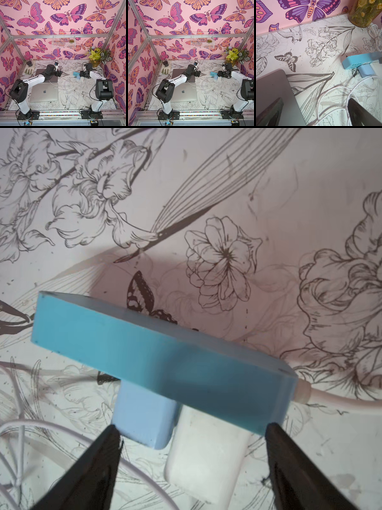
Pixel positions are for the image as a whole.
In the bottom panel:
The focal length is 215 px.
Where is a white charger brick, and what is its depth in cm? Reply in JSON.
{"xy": [206, 461], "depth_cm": 13.5}
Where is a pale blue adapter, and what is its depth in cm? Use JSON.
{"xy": [143, 418], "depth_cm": 14.3}
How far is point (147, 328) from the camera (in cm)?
11.8
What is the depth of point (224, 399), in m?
0.111
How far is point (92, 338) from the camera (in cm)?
12.5
